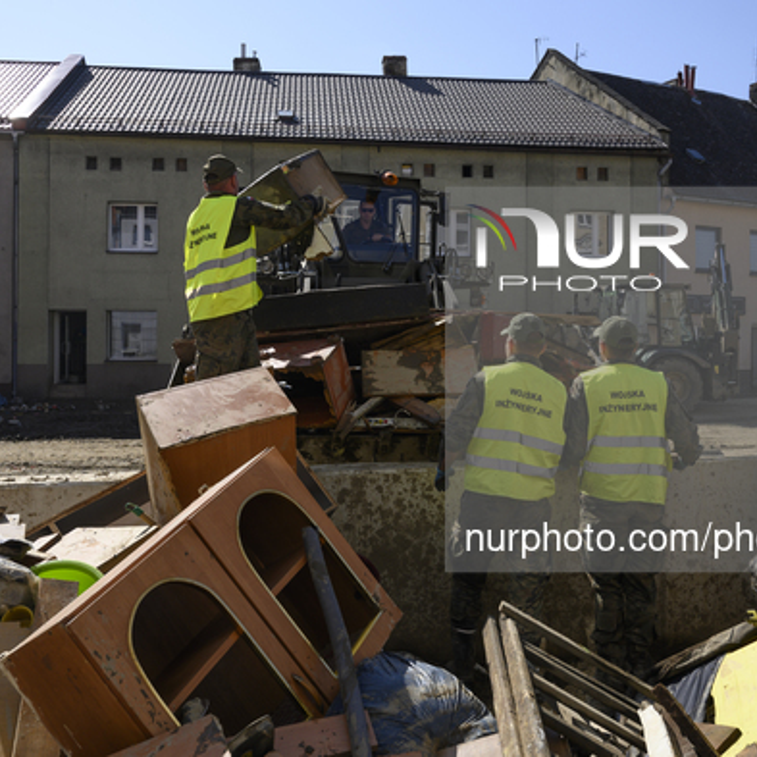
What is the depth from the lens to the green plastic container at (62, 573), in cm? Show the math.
Edge pixels: (31, 569), (102, 575)
True span across the line of sight: about 27.6 cm
Span in pixels = sqrt((102 - 31)^2 + (575 - 569)^2) = 71 px
Focal length: about 800 px
Distance = focal length * true span / span in pixels = 800 * 27.6 / 71 = 311.0 cm
